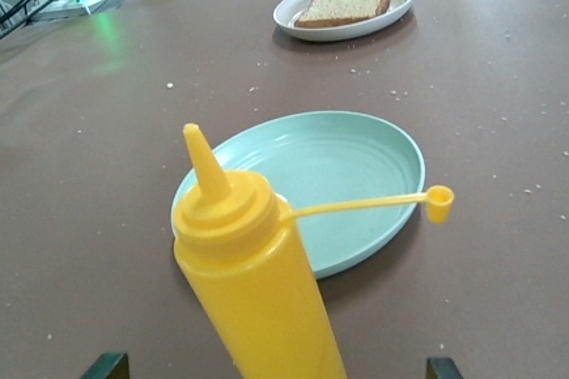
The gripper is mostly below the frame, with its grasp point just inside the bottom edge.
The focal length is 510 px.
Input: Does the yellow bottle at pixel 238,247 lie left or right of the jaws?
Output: left
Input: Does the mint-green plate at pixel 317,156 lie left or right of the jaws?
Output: right
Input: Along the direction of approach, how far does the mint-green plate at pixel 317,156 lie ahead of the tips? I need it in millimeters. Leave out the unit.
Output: 289
